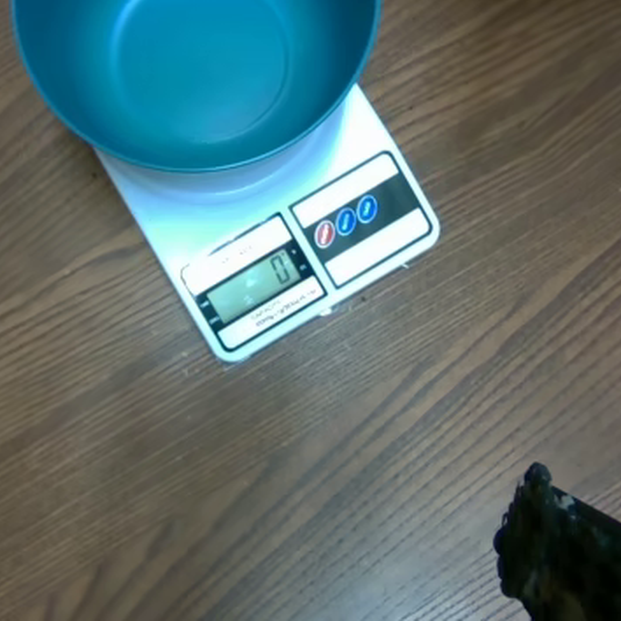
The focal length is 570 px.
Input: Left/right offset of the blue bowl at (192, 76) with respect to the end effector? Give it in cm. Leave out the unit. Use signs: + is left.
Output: 3.0
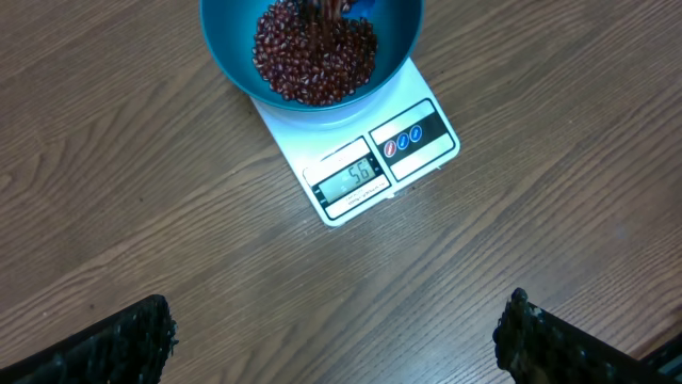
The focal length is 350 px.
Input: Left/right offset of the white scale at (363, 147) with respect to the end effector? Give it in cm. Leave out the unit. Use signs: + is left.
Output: -2.1
